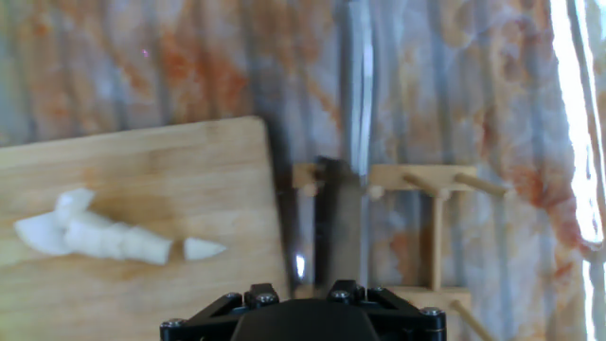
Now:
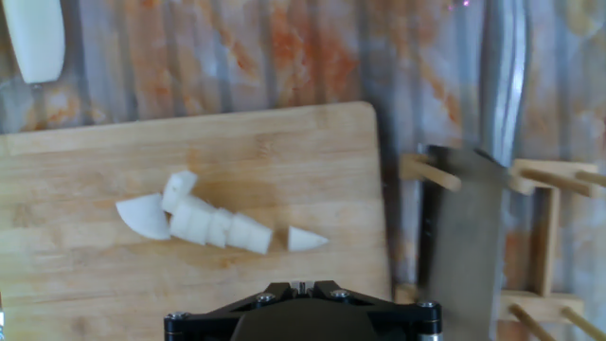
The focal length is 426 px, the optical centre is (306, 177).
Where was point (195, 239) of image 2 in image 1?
[95, 253]
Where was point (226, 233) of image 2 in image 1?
[122, 247]
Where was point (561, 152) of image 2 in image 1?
[444, 157]
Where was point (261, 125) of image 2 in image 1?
[155, 141]
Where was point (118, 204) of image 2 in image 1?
[19, 222]
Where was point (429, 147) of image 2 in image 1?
[318, 156]
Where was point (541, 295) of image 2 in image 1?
[432, 289]
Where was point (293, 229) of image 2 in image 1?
[190, 239]
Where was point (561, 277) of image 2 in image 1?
[453, 272]
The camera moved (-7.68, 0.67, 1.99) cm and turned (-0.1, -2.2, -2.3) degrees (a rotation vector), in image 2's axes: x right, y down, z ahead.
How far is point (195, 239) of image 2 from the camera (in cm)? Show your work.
Match in image 1: (95, 253)
Lens distortion: small
Corrected for the turn = (95, 253) rotated by (0.1, 2.2, 2.3) degrees = (112, 243)
Disparity in x = 112 − 195 = -83 px
Pixels from centre = 112 − 306 = -194 px
Depth = (focal length × move right − pixels from centre × move ahead) ÷ disparity = (426 × (-7.68) − (-194) × 1.99) ÷ (-83) = (-3271.68 − (-386.06)) ÷ (-83) = -2885.62 ÷ (-83) = 34.8 cm
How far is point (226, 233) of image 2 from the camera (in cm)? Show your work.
Match in image 1: (122, 247)
Lens distortion: small
Corrected for the turn = (122, 247) rotated by (0.1, 2.2, 2.3) degrees = (139, 238)
Disparity in x = 139 − 226 = -87 px
Pixels from centre = 139 − 306 = -167 px
Depth = (focal length × move right − pixels from centre × move ahead) ÷ disparity = (426 × (-7.68) − (-167) × 1.99) ÷ (-87) = (-3271.68 − (-332.33)) ÷ (-87) = -2939.35 ÷ (-87) = 33.8 cm
